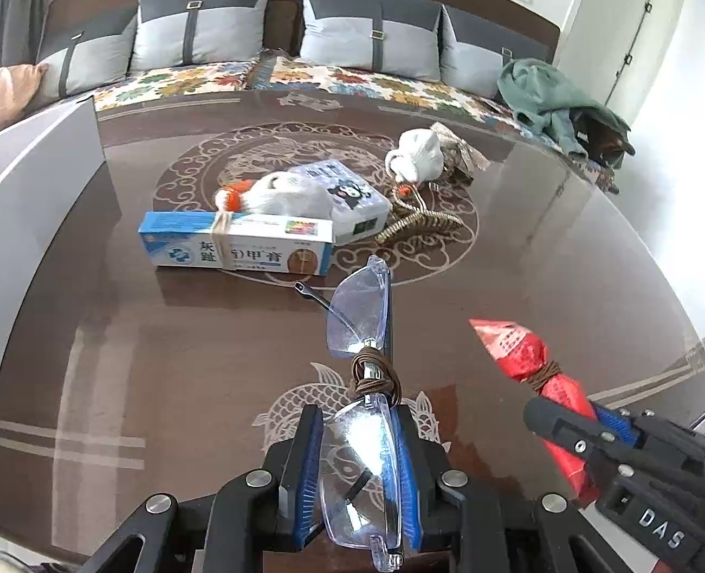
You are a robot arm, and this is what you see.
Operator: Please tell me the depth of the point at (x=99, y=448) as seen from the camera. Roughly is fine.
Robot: Close to 6in.
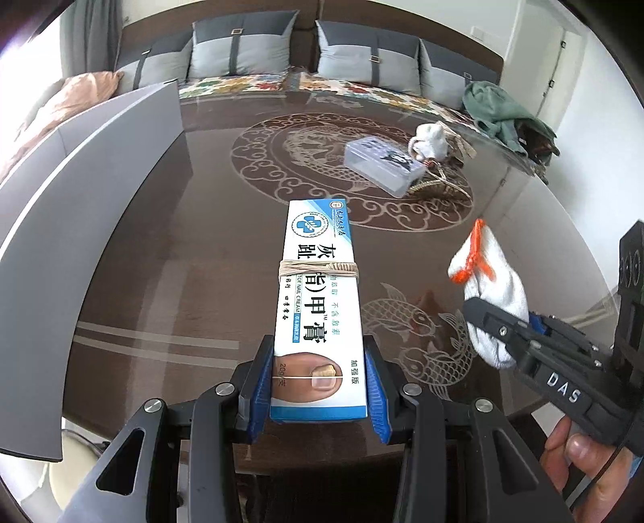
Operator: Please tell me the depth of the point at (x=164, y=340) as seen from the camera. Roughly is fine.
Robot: Close to 6in.
